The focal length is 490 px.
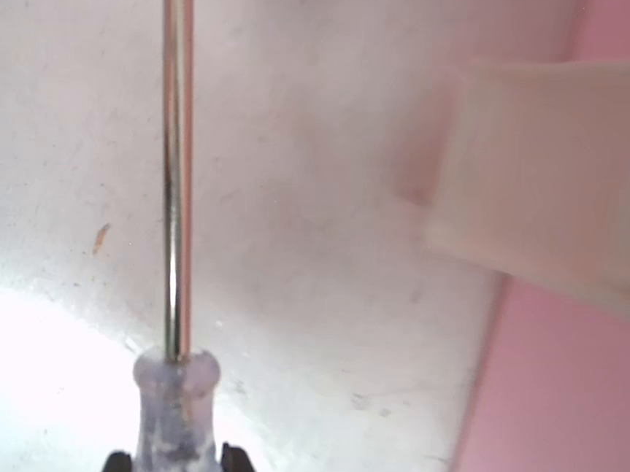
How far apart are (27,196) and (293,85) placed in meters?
0.084

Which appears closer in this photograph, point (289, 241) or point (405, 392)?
point (289, 241)

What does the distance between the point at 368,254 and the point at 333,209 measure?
0.017 meters

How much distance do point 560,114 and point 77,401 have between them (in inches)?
5.85

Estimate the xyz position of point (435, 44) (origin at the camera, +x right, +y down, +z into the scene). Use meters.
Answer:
(0.033, -0.053, 0.156)

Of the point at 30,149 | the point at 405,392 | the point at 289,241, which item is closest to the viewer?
the point at 30,149

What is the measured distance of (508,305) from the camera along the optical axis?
17.2 centimetres

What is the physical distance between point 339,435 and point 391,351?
3.0 centimetres

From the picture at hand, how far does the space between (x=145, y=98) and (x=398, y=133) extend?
76 millimetres

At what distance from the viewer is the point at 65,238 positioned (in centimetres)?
13.2

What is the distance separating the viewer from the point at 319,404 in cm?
16.6

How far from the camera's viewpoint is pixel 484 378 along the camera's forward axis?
177 millimetres

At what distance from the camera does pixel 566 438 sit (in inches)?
5.58

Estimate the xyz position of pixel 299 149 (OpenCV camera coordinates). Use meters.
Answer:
(-0.006, -0.024, 0.150)

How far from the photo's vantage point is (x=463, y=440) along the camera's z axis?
183mm

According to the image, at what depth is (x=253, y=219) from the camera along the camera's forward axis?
0.489 feet

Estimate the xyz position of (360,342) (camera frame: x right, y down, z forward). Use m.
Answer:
(0.012, 0.031, 0.166)

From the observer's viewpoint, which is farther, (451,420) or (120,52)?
(451,420)

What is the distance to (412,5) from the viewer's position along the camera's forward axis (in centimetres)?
15.2

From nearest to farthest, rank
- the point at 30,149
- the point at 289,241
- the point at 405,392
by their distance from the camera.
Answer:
the point at 30,149
the point at 289,241
the point at 405,392

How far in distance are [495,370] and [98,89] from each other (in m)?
0.142

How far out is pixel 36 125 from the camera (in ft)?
0.407

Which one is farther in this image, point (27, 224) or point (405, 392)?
point (405, 392)
